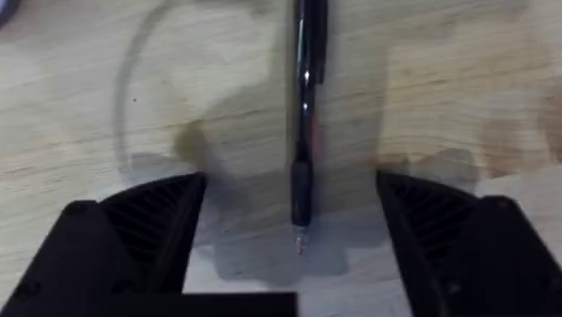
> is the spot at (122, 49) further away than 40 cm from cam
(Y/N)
N
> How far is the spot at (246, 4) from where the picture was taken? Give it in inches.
7.4 in
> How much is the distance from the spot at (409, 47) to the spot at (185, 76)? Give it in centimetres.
11.3 cm
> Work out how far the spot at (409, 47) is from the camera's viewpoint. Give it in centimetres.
19.2 cm
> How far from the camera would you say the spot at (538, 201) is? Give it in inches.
8.3 in
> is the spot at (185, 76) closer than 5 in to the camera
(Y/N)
N
